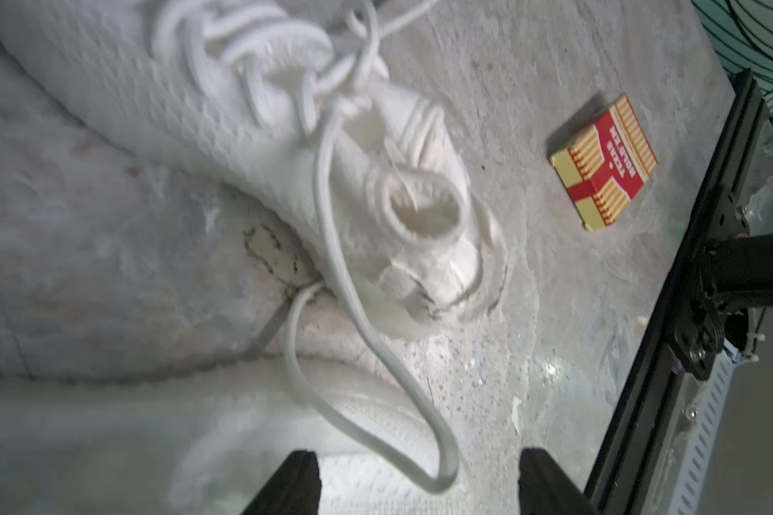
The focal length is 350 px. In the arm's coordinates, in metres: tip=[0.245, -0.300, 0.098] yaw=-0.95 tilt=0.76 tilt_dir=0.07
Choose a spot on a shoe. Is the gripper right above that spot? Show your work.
Shoe: at (46, 447)
Where the gripper would land: (352, 416)
Offset right in the picture: about -0.099 m
Offset up in the picture: about -0.001 m
Picture right, in the arm's axes = (cos(yaw), sin(yaw)) = (cos(-0.95), sin(-0.95)) = (0.582, -0.813)
Picture up, in the arm's axes = (-sin(yaw), cos(yaw)) = (0.813, 0.582)
Move = offset right * picture right + offset up * picture up = -0.099 * (0.582, -0.813) + (-0.001) * (0.813, 0.582) = (-0.058, 0.080) m
New position = tip + move = (0.245, -0.300) + (-0.058, 0.080) = (0.187, -0.220) m
Distance to move = sqrt((-0.058)^2 + 0.080^2) = 0.099 m
Lined up (within 0.02 m)? 0.099 >= 0.02, so no
